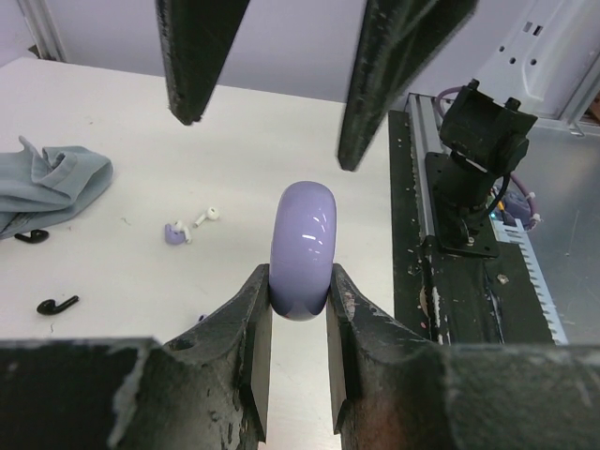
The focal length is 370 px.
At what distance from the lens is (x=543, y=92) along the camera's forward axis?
35.4 cm

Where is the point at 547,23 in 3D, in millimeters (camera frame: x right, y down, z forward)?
(218, -181, 327)

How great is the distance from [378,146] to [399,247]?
0.662 ft

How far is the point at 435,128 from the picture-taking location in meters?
0.624

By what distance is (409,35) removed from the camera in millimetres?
106

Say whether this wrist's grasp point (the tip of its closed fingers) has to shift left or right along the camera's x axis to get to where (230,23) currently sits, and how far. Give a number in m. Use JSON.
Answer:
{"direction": "left", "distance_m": 0.027}

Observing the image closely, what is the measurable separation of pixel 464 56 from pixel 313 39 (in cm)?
27.3

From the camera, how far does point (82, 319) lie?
32.7 cm

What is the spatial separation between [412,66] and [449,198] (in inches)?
14.49

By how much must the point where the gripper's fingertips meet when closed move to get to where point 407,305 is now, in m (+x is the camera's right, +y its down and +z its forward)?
(0.107, 0.064, 0.227)

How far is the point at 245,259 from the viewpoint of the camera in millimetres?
392

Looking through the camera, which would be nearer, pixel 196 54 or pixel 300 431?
pixel 196 54

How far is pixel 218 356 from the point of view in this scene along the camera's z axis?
6.1 cm

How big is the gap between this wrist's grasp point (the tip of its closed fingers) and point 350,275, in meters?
0.248

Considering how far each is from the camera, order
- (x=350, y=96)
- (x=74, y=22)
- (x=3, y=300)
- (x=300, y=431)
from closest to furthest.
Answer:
(x=350, y=96), (x=300, y=431), (x=3, y=300), (x=74, y=22)

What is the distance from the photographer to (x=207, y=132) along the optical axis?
0.557 meters

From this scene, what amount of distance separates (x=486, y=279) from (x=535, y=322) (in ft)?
0.201

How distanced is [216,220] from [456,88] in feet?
1.733

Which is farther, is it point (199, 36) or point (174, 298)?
point (174, 298)

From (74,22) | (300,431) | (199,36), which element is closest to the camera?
(199,36)

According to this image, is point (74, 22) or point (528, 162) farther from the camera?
point (74, 22)

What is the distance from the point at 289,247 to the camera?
11.3 cm

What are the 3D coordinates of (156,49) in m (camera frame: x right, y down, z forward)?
(-0.295, -0.345, 0.713)

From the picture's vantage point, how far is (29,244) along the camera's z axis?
1.246 ft

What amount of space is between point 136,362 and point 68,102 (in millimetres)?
693

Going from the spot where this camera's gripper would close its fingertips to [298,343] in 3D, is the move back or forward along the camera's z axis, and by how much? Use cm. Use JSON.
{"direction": "forward", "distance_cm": 18.0}

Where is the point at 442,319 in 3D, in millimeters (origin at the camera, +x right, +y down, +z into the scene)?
(135, 93, 358)
